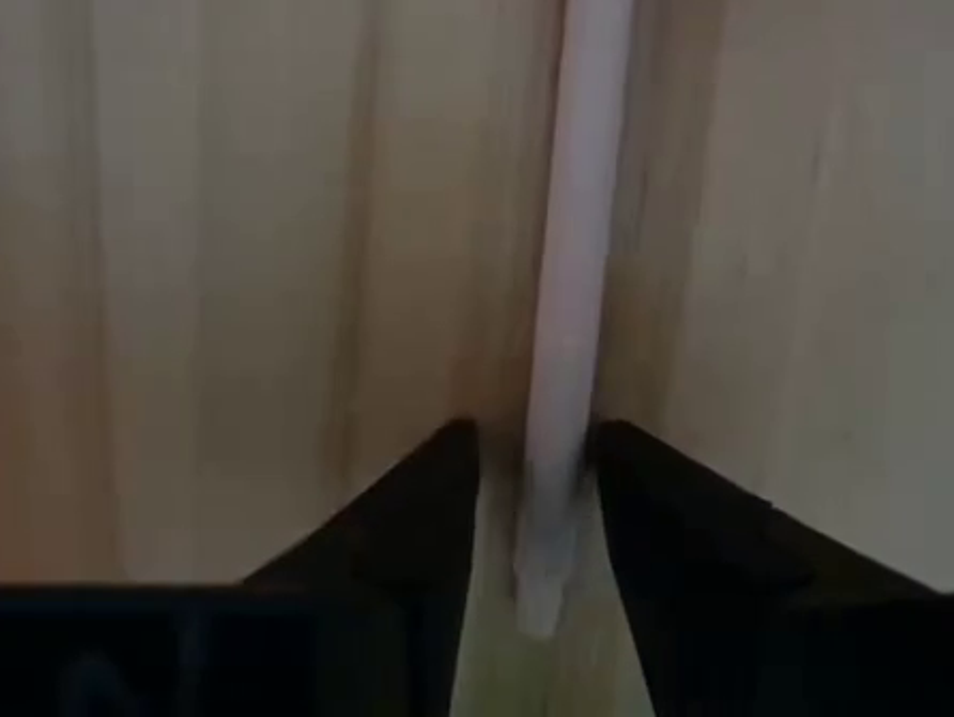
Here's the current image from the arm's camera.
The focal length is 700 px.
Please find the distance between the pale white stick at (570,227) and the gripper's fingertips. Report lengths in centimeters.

~4.4 centimeters.

